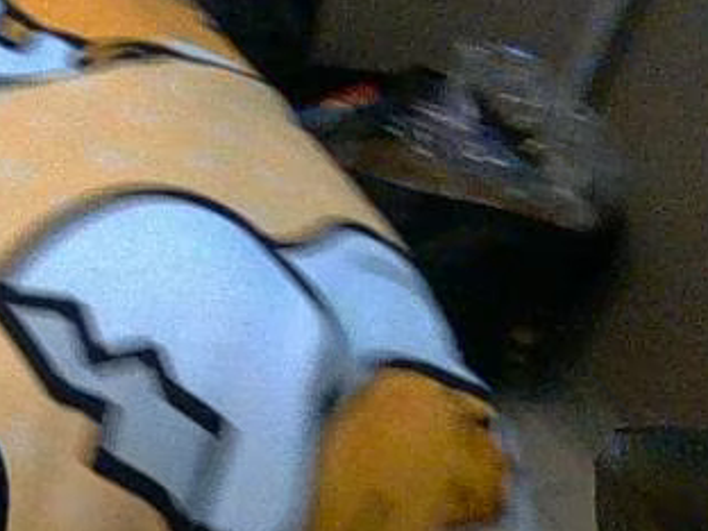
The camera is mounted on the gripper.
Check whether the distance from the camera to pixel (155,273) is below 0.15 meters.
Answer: No
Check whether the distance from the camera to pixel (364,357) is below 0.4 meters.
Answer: Yes
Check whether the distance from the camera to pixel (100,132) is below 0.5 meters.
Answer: Yes
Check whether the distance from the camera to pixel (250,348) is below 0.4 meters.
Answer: Yes
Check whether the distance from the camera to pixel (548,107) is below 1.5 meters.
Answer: Yes
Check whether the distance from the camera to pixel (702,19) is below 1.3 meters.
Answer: Yes
